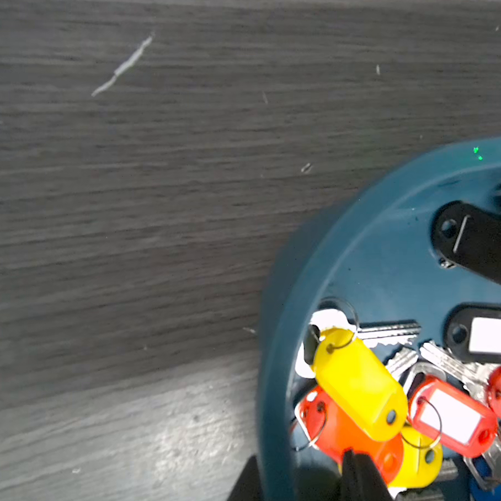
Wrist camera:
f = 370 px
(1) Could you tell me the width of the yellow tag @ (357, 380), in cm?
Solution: About 1.9 centimetres.
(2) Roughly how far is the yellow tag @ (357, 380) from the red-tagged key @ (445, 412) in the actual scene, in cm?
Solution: About 4.3 centimetres.
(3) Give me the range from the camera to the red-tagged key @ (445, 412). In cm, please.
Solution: About 13.5 centimetres.
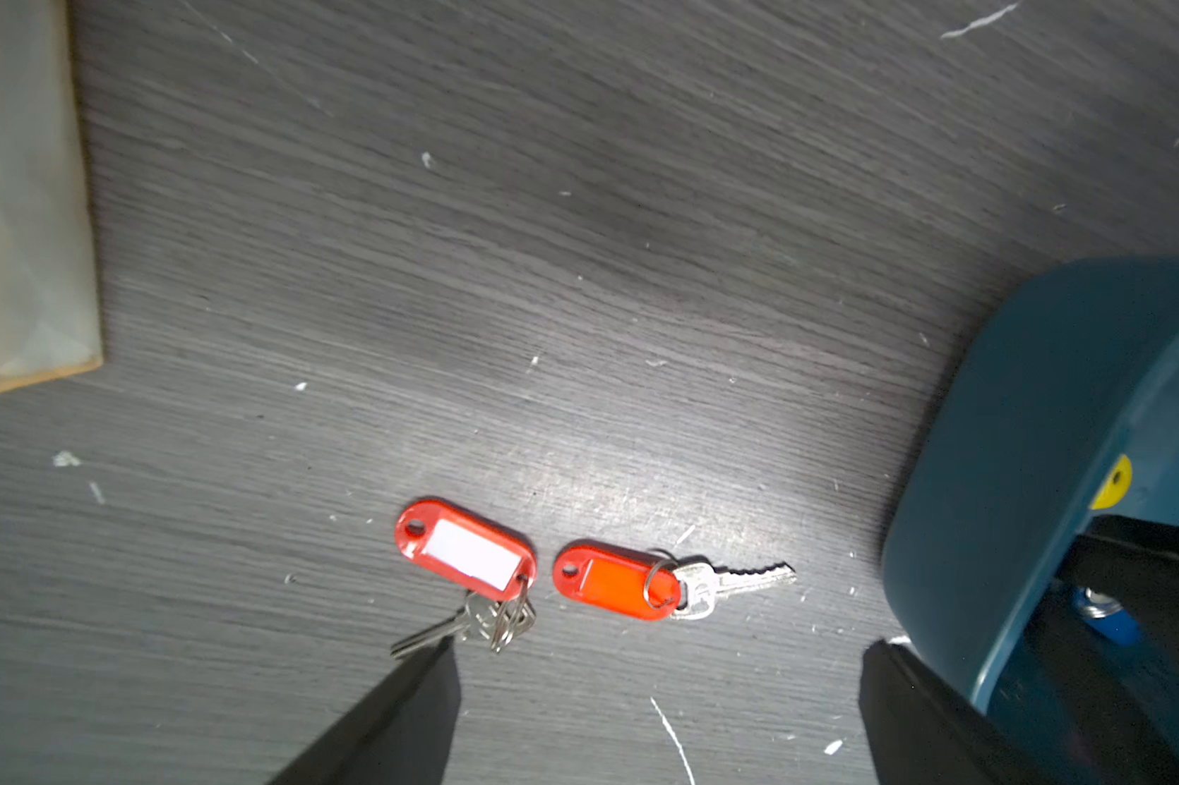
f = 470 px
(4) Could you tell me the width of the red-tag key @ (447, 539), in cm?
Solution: About 2.3 centimetres.
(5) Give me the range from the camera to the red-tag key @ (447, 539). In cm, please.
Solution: About 15.8 centimetres.
